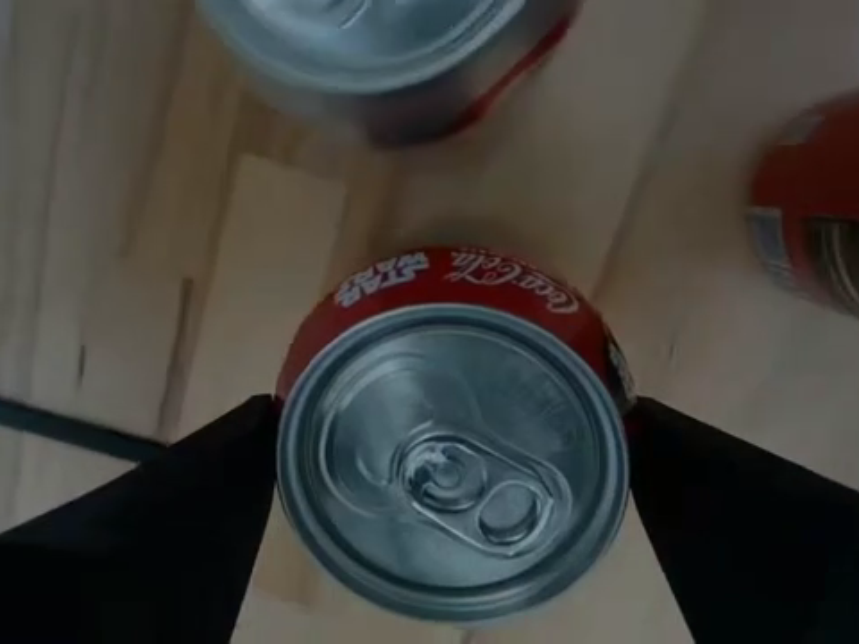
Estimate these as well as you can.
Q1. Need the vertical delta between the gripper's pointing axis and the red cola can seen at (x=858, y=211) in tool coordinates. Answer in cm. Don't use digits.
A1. four centimetres up

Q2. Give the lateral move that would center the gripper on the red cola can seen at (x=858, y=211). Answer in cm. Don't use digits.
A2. nine centimetres right

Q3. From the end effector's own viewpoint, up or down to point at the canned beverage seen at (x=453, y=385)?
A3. up

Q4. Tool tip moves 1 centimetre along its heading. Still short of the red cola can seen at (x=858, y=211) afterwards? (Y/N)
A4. Y

